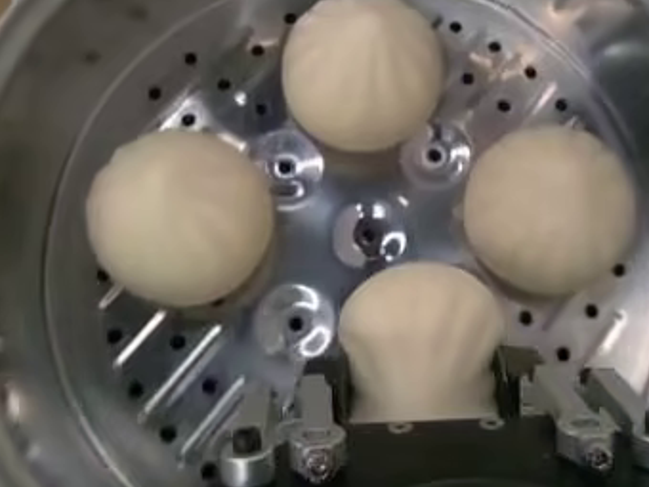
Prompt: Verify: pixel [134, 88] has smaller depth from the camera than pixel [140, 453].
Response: No

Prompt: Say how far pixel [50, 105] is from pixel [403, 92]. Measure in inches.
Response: The estimated distance from pixel [403, 92] to pixel [50, 105] is 5.7 inches.

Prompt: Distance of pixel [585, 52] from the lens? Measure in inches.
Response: Pixel [585, 52] appears at a camera distance of 10.8 inches.

